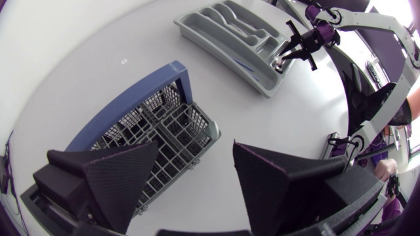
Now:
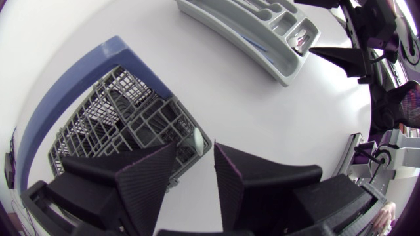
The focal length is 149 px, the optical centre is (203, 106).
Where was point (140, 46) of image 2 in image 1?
[147, 64]
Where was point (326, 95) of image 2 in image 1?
[303, 104]
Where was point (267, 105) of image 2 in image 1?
[254, 113]
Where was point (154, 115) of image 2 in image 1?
[181, 114]
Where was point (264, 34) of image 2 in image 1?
[250, 57]
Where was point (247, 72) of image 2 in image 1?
[237, 88]
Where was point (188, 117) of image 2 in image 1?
[205, 116]
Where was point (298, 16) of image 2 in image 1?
[280, 39]
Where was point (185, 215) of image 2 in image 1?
[193, 206]
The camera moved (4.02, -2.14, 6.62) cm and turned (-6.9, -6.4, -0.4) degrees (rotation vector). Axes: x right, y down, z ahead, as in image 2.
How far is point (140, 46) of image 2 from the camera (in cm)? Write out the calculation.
Same point in image 1: (147, 64)
Lens distortion: too large to triangulate
Depth: about 31.2 cm
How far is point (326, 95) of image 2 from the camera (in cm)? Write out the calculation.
Same point in image 1: (303, 104)
Lens distortion: too large to triangulate
Depth: about 28.0 cm
